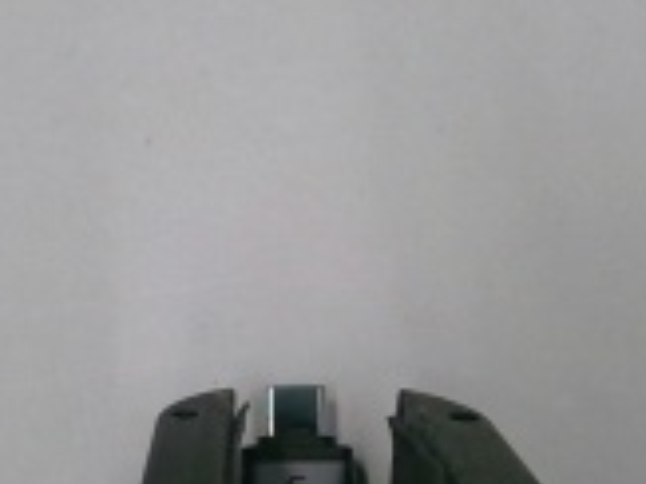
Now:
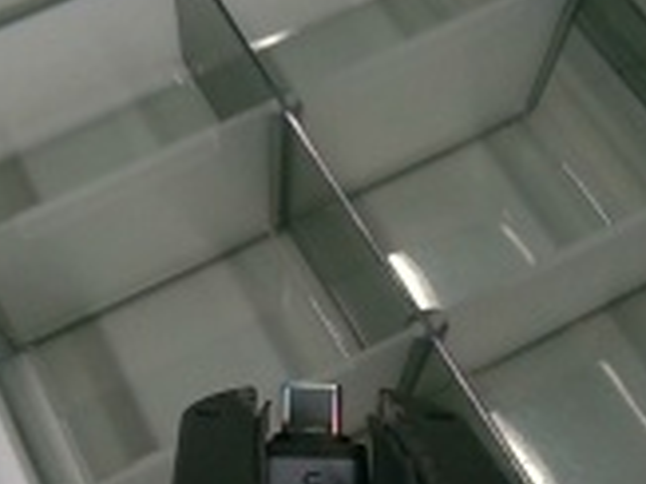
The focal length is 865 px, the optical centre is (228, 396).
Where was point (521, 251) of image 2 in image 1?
out of view
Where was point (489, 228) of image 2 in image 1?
out of view
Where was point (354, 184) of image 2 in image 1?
out of view
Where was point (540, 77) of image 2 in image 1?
out of view
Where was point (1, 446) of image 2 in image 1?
out of view
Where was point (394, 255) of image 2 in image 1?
out of view
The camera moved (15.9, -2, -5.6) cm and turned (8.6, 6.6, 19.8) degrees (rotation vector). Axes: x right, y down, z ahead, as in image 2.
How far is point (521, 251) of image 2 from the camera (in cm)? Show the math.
In image 1: out of view, so can't triangulate
Depth ≈ 18.3 cm
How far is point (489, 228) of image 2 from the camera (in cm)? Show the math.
In image 1: out of view, so can't triangulate
Depth ≈ 18.5 cm
